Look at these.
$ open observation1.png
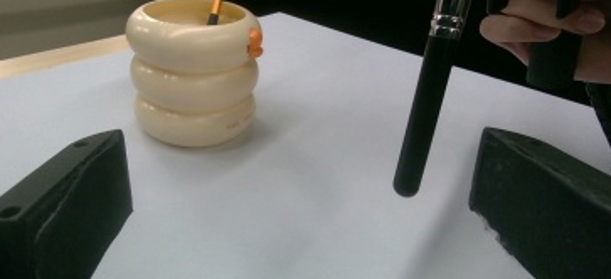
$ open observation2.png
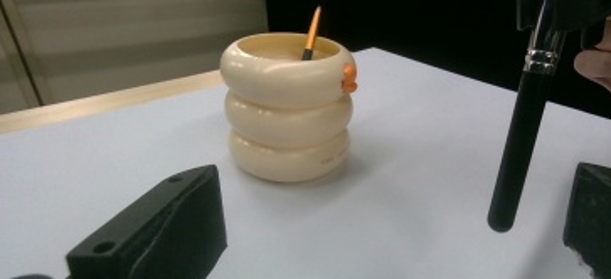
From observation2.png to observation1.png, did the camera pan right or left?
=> right
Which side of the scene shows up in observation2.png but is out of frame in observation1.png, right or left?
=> left
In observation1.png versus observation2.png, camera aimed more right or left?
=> right
